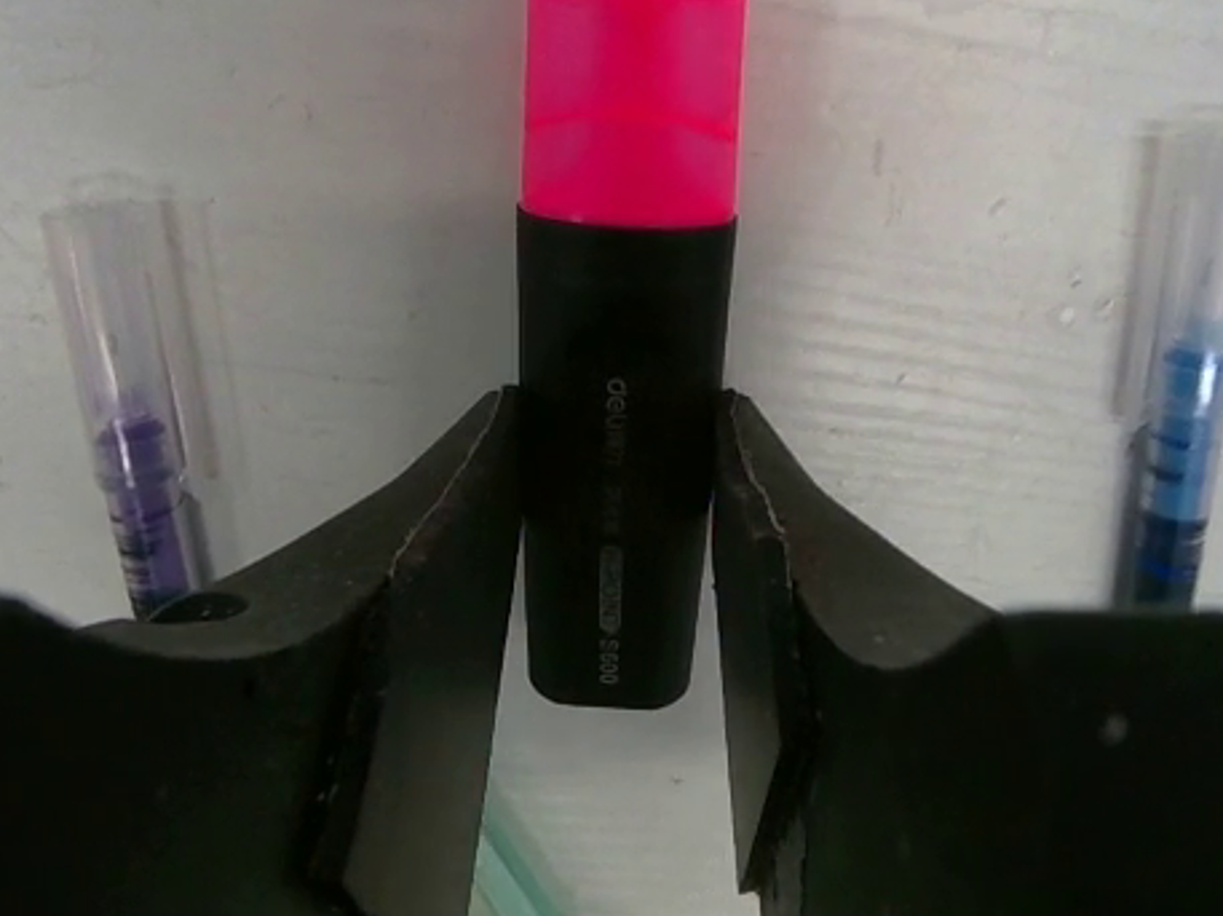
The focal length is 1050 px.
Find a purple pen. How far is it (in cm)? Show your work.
Pixel: (113, 269)
Edge pixels: (83, 415), (178, 400)
Span in the image = √((178 − 83)² + (415 − 400)²) = 96 px
Physical span ≈ 1.4 cm
Distance = focal length × physical span / span in the image = 1050 × 1.4 / 96 = 15.3 cm
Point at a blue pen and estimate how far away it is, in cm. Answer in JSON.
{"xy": [1202, 229], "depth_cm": 15.0}
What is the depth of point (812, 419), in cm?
15.6
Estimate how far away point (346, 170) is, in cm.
14.3
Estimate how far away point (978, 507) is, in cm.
16.1
